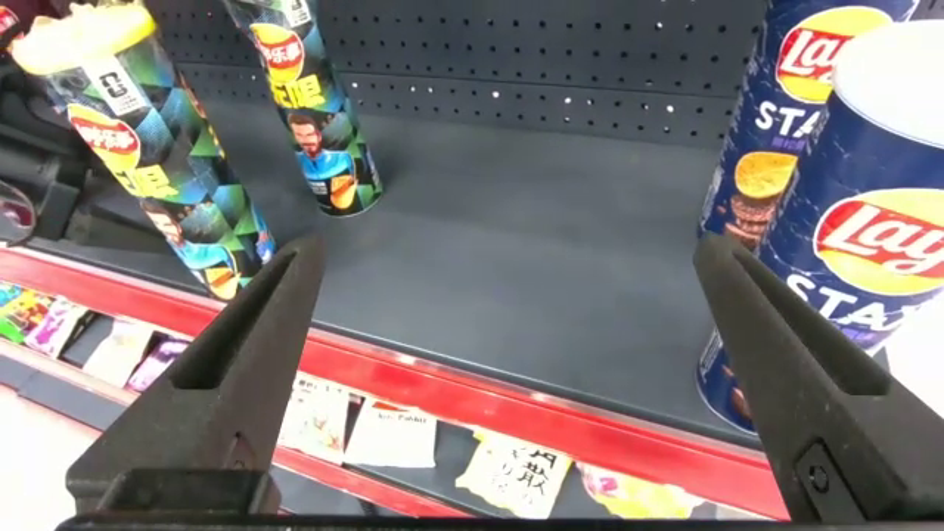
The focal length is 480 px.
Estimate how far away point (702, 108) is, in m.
0.441
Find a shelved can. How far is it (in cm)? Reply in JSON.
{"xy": [136, 115], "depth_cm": 25.8}
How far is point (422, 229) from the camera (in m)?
0.429
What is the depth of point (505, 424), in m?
0.326
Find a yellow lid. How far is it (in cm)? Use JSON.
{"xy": [64, 43], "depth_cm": 23.2}
